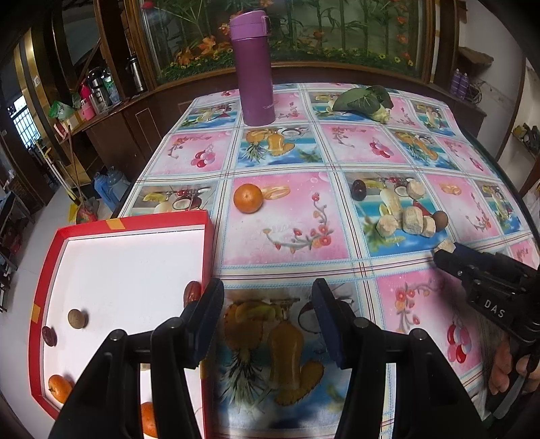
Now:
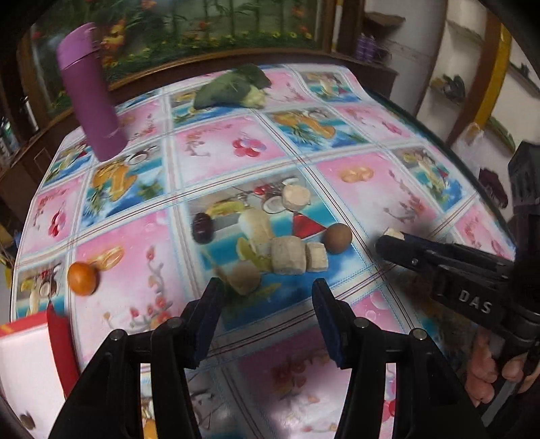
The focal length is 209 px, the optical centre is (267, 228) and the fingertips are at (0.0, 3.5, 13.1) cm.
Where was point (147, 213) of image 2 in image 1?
[311, 171]
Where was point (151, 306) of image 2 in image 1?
[314, 230]
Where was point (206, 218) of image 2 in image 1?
[363, 184]
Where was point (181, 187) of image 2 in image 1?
[337, 162]
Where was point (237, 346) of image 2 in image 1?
[375, 269]
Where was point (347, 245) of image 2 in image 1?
[443, 227]
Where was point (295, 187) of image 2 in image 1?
[417, 183]
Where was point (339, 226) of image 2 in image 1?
[442, 212]
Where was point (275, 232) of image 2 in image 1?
[403, 207]
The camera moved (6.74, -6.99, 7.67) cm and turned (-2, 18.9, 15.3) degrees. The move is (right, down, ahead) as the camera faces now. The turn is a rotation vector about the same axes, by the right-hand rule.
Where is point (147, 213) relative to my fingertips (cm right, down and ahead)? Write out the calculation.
Same point in image 1: (311, 171)
Lens distortion: too large to triangulate
Estimated depth: about 18.4 cm
Right of the camera: about -12.0 cm
Down from the camera: about -1.5 cm
Offset = (right, down, depth) - fingertips = (-12.0, -1.5, 18.4) - (0.0, 3.5, 13.1) = (-12.0, -5.0, 5.3) cm
Between the fingers? no
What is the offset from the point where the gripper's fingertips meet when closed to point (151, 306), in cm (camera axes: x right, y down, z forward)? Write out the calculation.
Same point in image 1: (314, 230)
Lens distortion: too large to triangulate
Estimated depth: about 13.7 cm
Right of the camera: about -9.1 cm
Down from the camera: about 6.1 cm
Offset = (right, down, depth) - fingertips = (-9.1, 6.1, 13.7) - (0.0, 3.5, 13.1) = (-9.1, 2.6, 0.6) cm
Between the fingers? no
